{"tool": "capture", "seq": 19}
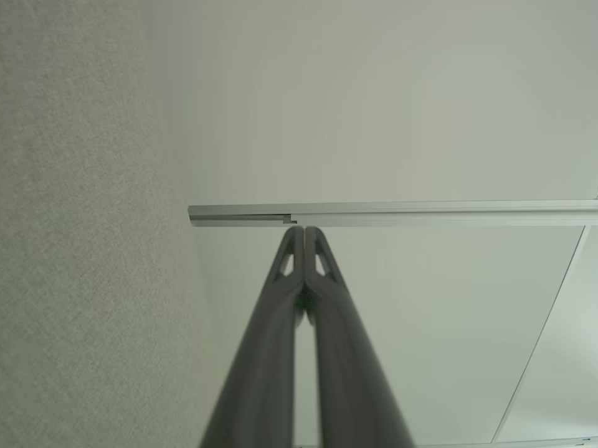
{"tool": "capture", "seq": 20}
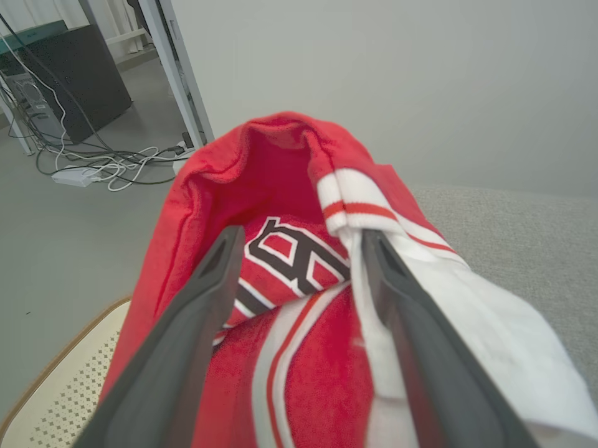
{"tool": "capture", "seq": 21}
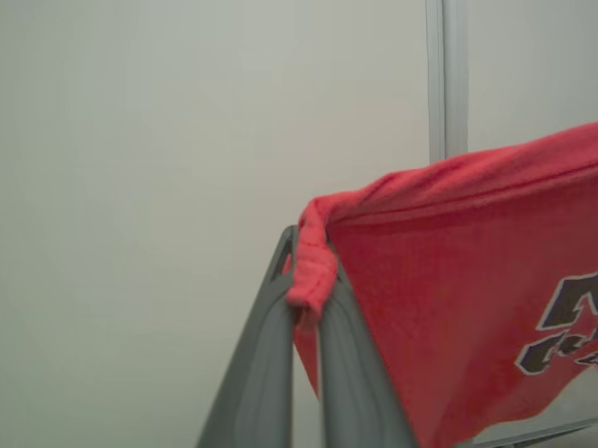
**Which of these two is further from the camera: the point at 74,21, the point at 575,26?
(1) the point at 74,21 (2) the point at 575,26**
(2) the point at 575,26

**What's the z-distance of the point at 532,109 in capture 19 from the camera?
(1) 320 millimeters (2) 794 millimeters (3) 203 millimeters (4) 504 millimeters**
(4) 504 millimeters

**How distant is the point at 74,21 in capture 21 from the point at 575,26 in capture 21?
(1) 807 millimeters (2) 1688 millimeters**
(1) 807 millimeters

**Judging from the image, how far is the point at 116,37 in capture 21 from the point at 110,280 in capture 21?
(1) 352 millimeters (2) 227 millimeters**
(1) 352 millimeters

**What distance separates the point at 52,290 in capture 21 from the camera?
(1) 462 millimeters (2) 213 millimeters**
(1) 462 millimeters

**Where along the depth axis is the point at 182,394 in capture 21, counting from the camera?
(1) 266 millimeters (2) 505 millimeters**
(2) 505 millimeters

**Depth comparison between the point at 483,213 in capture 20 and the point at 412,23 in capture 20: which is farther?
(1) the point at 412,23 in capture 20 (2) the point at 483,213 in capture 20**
(1) the point at 412,23 in capture 20

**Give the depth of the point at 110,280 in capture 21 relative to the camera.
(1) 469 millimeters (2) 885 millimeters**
(1) 469 millimeters

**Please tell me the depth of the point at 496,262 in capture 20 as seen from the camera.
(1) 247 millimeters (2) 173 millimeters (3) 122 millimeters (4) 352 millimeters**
(1) 247 millimeters

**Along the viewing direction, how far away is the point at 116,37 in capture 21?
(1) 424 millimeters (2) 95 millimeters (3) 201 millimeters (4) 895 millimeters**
(1) 424 millimeters

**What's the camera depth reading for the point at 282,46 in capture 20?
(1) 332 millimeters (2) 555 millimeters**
(2) 555 millimeters

